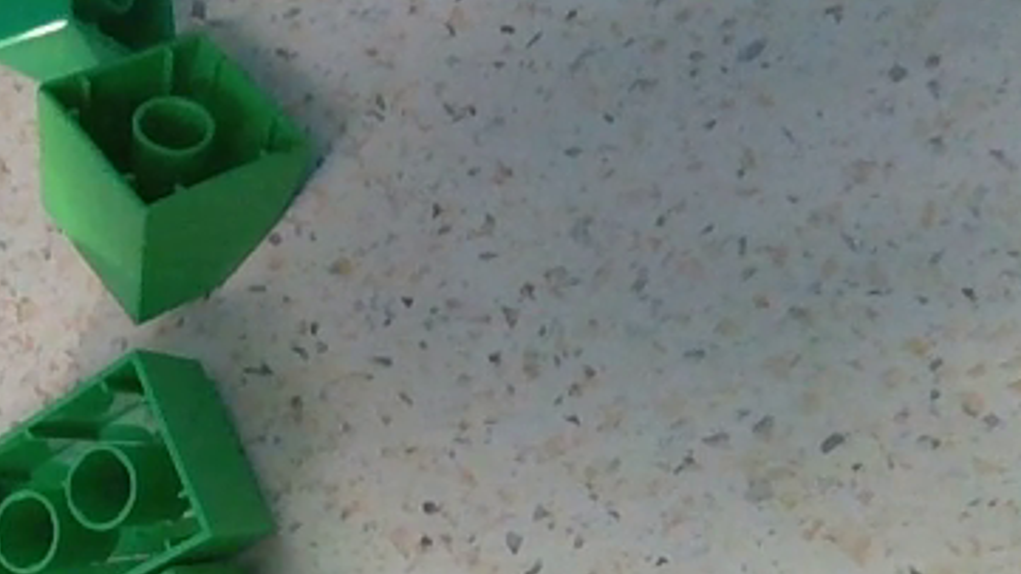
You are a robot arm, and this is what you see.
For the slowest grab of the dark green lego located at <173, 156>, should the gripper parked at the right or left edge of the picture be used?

right

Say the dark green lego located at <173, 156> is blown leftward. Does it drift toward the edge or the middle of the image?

the edge

